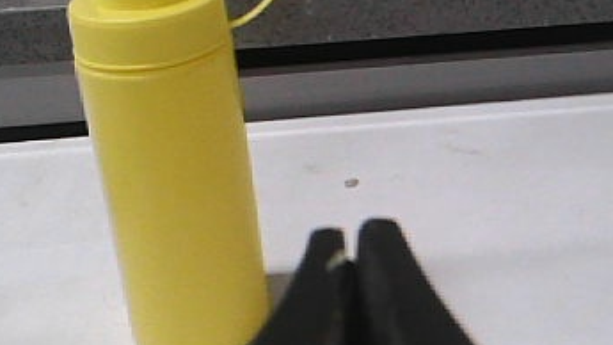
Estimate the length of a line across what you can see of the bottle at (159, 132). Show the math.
Real size ≈ 5.9 cm
Edge pixels: (93, 143), (242, 119)
Size in pixels = √((242 - 93)² + (143 - 119)²) = 151 px
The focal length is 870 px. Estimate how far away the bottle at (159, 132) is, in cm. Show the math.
Distance from the camera = focal length · real size / size in pixels = 870 · 5.9 / 151 = 34.0 cm
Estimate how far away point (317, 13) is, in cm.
57.8
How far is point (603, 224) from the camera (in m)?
0.472
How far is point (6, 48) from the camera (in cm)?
57.4
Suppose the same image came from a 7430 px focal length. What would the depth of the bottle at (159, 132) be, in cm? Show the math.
Distance from the camera = focal length · real size / size in pixels = 7430 · 5.9 / 151 = 290.3 cm
